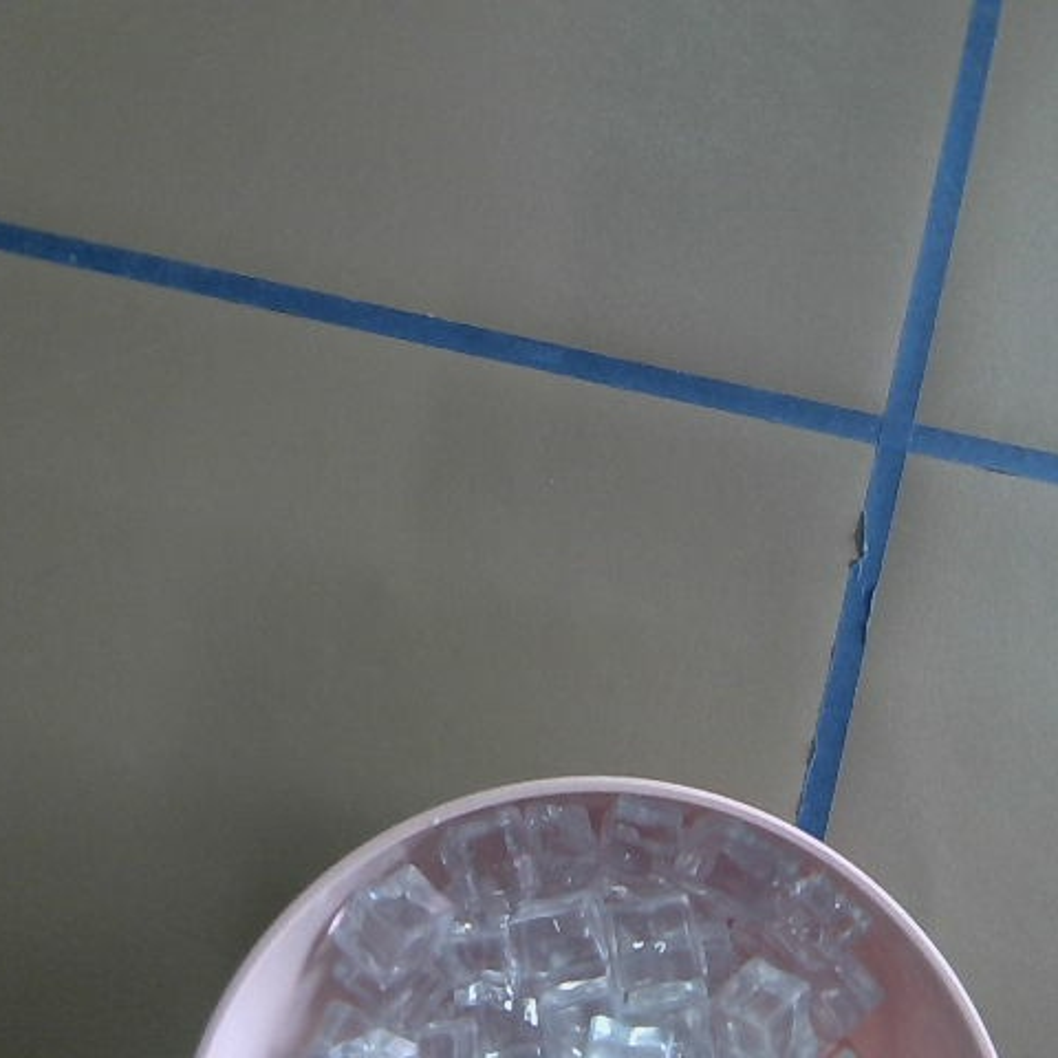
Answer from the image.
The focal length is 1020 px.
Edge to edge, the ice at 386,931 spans 3.5 centimeters.
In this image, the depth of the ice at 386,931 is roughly 28.0 centimeters.
